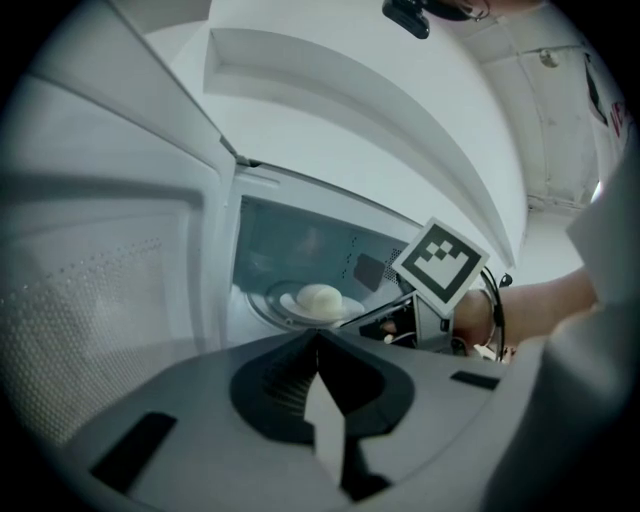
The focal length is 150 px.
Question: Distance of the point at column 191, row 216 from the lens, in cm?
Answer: The camera is 7.6 cm from the point at column 191, row 216.

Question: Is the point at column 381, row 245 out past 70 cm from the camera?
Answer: nope

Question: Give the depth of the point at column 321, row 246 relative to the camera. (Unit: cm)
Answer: I'd say 44.1 cm.

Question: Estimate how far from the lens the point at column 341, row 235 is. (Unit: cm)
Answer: It's roughly 45.0 cm from the lens.

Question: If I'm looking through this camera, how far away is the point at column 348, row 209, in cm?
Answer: Estimated at 16.3 cm.

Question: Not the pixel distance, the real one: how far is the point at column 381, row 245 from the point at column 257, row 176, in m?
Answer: Around 0.289 m.

